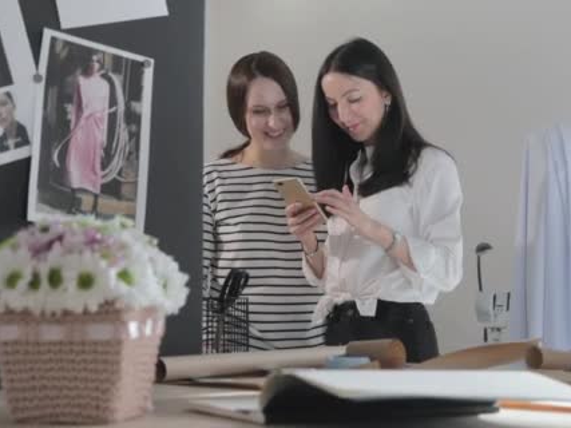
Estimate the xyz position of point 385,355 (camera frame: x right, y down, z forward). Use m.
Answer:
(0.11, 0.15, 1.12)

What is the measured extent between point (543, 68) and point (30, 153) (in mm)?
2672

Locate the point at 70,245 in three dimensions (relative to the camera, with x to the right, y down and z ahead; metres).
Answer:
(-0.14, 0.02, 0.69)

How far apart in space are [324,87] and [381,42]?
55.2 inches

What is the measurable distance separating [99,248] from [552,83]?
3.01m

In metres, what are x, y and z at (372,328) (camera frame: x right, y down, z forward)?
(0.17, 0.22, 2.04)

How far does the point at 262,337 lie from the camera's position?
225 cm

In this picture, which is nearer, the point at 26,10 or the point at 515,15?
the point at 26,10

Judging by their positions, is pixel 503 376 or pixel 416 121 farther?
pixel 416 121

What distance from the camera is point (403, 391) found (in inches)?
23.5

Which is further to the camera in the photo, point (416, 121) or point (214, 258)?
point (416, 121)

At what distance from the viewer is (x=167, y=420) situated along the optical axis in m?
0.73

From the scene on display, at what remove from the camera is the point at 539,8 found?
139 inches

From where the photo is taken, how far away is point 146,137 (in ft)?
3.95

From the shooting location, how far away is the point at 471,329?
3.48 meters

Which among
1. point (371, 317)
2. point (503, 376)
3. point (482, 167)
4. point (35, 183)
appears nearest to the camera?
point (503, 376)

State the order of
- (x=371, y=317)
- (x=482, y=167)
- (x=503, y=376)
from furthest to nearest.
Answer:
(x=482, y=167) → (x=371, y=317) → (x=503, y=376)

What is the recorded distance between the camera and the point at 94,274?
2.24 feet

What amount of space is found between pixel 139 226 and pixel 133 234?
18.8 inches

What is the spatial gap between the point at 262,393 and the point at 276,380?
25 millimetres

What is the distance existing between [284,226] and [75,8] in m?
1.23

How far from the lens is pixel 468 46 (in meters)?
3.56

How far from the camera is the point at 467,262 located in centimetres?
349
